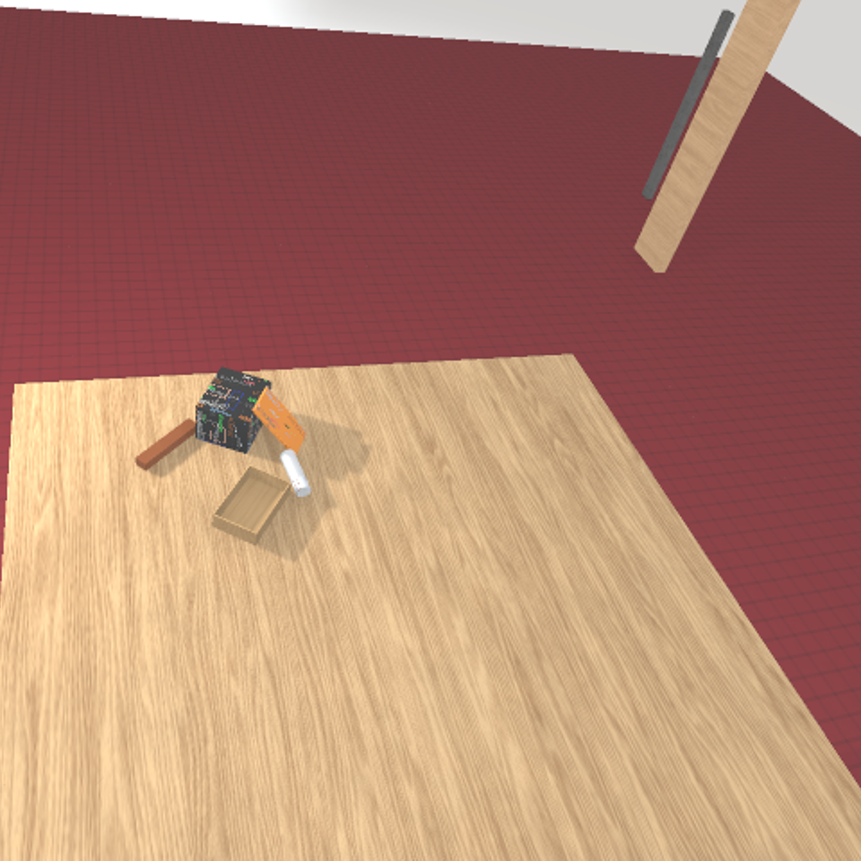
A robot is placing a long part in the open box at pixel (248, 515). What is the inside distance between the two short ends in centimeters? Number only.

9.4

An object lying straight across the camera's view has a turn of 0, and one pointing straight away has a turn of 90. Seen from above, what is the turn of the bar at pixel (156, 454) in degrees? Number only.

60

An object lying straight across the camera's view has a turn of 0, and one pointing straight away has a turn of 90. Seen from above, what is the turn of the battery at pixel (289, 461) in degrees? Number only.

64

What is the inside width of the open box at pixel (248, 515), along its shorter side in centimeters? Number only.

5.9

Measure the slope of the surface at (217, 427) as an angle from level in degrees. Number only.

90

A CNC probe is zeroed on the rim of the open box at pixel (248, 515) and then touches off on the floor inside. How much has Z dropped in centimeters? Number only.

2.3

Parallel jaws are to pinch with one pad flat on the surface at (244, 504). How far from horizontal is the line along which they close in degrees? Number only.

89

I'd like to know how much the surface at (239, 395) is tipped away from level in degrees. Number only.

0

